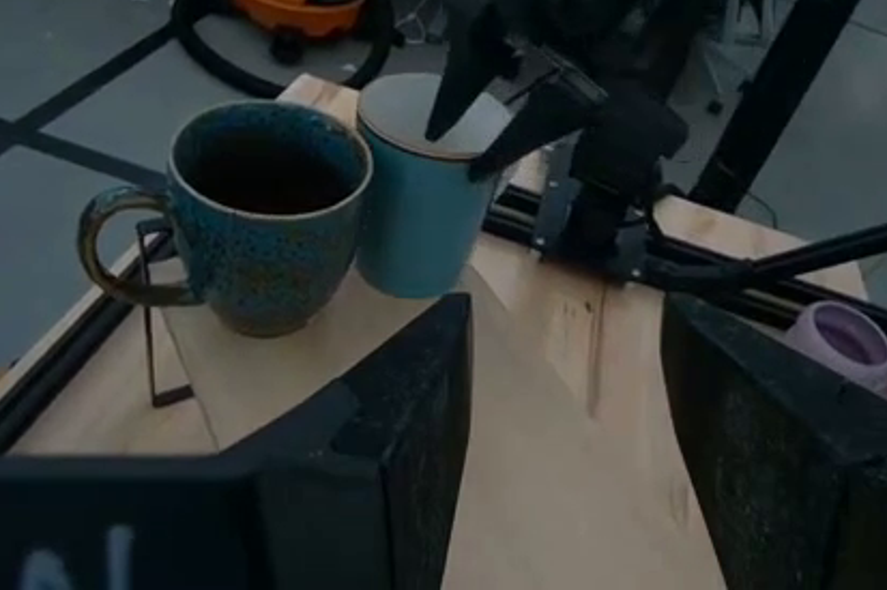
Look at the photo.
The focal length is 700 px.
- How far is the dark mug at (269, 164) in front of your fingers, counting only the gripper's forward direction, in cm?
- The dark mug at (269, 164): 28.6 cm.
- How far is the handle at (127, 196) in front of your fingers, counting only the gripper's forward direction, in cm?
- The handle at (127, 196): 20.5 cm.
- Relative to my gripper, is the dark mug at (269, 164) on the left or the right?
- Should be left.
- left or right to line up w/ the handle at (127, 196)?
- Left, judging by the image.
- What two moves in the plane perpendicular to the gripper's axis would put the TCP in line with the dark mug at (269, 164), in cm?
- It's 15.2 cm to the left and 5.5 cm down.
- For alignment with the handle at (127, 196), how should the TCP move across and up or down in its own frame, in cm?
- The alignment correction needed for the handle at (127, 196) in the tool frame is 19.0 cm to the left and 4.7 cm down.
